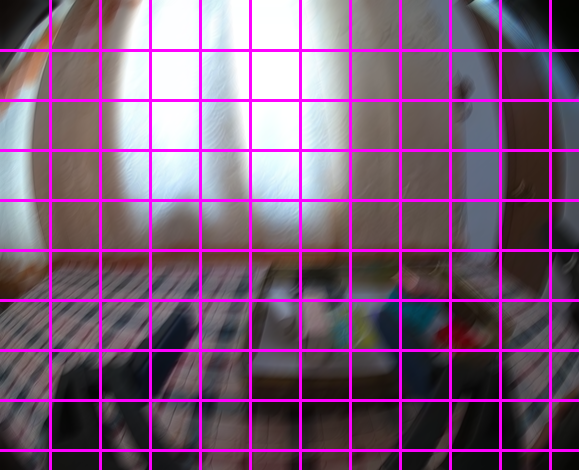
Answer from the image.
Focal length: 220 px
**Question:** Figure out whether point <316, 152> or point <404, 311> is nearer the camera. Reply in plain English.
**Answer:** In this photo, of point <404, 311> and point <316, 152>, the one closer to the camera is point <404, 311>.

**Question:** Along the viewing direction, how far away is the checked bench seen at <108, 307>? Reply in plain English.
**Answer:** The distance from the camera to the checked bench seen at <108, 307> is 27.8 centimetres.

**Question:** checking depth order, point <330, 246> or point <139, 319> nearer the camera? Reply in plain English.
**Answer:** In this photo, of point <330, 246> and point <139, 319>, the one closer to the camera is point <139, 319>.

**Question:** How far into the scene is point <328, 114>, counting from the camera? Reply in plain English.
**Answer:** In camera coordinates, point <328, 114> has a depth of 36.9 centimetres.

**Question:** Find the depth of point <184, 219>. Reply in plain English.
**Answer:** The range from the camera to point <184, 219> is 43.9 centimetres.

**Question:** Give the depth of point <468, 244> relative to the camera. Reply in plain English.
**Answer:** The camera is separated from point <468, 244> by 48.3 centimetres.

